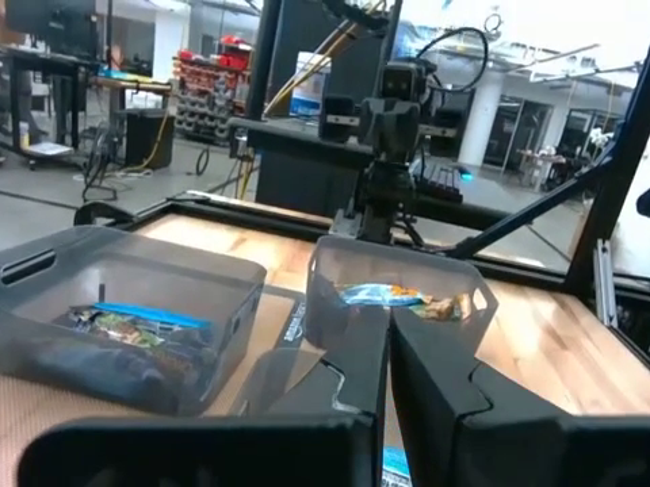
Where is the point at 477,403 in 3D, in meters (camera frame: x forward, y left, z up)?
(0.059, -0.021, -0.022)

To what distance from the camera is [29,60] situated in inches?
140.10

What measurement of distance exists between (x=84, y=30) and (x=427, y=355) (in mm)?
4497

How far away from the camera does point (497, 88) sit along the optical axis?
369.6 cm

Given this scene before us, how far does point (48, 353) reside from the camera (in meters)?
0.35

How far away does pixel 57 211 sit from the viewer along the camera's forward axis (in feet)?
8.84

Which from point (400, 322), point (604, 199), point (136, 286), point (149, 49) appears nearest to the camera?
point (400, 322)

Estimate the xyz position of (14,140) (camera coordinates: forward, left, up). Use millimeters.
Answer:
(3615, 2479, 827)

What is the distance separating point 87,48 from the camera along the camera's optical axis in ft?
12.24

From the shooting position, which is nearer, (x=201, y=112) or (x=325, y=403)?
(x=325, y=403)

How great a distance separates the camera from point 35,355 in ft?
1.16

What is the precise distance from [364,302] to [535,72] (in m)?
4.02

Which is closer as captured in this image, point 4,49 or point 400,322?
point 400,322

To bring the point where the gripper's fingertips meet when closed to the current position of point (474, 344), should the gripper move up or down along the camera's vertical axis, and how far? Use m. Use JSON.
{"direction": "down", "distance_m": 0.087}

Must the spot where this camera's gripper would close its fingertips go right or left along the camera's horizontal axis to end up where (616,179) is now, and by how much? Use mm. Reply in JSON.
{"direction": "right", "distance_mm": 453}

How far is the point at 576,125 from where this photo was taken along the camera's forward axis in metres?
3.67

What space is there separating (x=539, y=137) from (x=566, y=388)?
3.87 meters

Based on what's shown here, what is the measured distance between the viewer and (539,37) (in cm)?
364.1

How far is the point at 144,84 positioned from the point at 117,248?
389.0 cm

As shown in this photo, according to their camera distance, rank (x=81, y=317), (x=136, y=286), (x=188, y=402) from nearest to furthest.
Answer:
(x=188, y=402)
(x=81, y=317)
(x=136, y=286)

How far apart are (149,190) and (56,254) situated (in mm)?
3101

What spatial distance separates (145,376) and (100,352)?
3.9 centimetres

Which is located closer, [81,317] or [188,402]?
[188,402]

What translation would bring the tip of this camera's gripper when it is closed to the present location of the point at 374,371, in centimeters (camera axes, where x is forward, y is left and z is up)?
(-3.8, 0.8, -0.1)

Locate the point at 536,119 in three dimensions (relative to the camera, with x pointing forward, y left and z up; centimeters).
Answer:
(378.1, -187.8, 109.6)

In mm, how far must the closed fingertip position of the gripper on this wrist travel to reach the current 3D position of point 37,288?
382

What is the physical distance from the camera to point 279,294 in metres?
0.60
